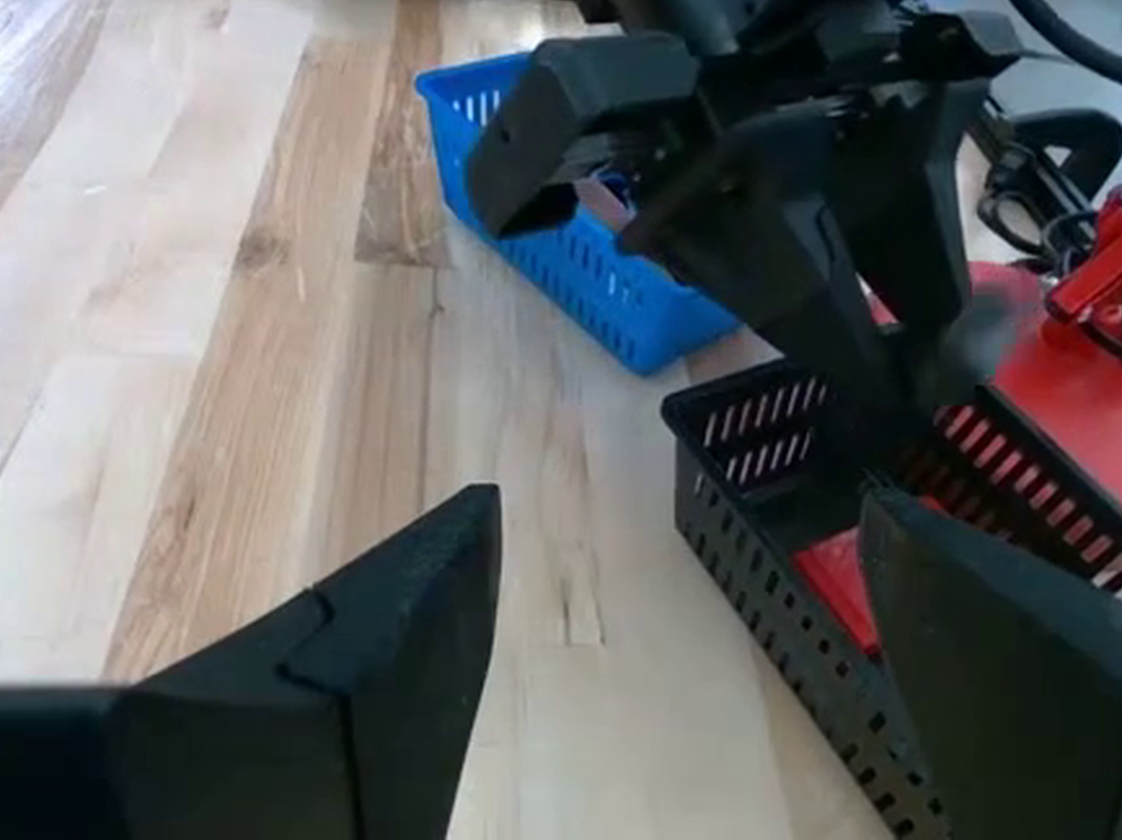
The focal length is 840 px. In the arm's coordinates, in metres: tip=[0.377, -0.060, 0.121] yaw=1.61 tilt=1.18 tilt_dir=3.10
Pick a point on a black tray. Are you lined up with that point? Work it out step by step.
Black tray: pixel (771, 469)
Spot straight below the gripper: below the picture
Gap right in the picture: about 0.071 m
Gap up in the picture: about 0.119 m
Picture right, in the arm's axes = (cos(yaw), sin(yaw)) = (cos(1.61), sin(1.61)) = (-0.039, 0.999)
Picture up, in the arm's axes = (-sin(yaw), cos(yaw)) = (-0.999, -0.039)
Move = gap right * picture right + gap up * picture up = 0.071 * (-0.039, 0.999) + 0.119 * (-0.999, -0.039) = (-0.122, 0.066) m
Goal = tip + move = (0.377, -0.060) + (-0.122, 0.066) = (0.255, 0.006) m
Distance to move = sqrt((-0.122)^2 + 0.066^2) = 0.139 m
Lined up (within 0.02 m)? 0.139 >= 0.02, so no
